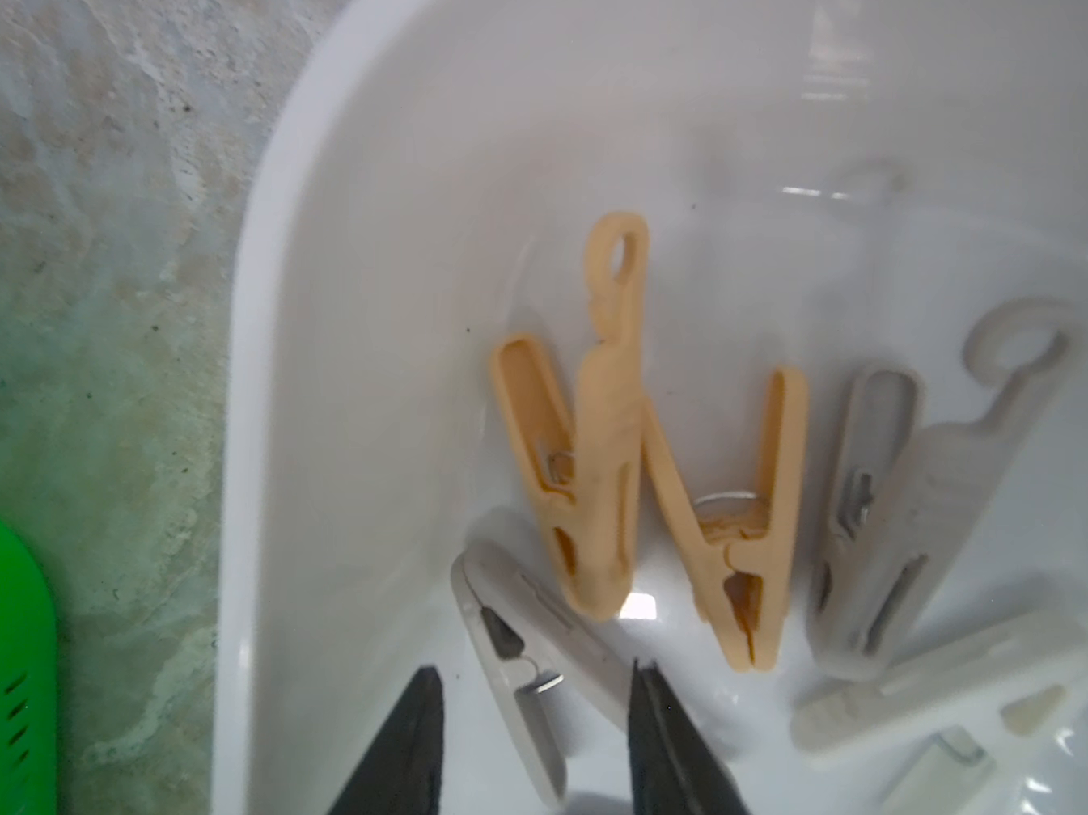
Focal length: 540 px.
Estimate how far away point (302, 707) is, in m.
0.084
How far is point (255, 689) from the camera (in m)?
0.074
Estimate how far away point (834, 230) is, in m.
0.102
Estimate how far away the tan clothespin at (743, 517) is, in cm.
10.5
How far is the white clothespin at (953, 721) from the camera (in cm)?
10.9
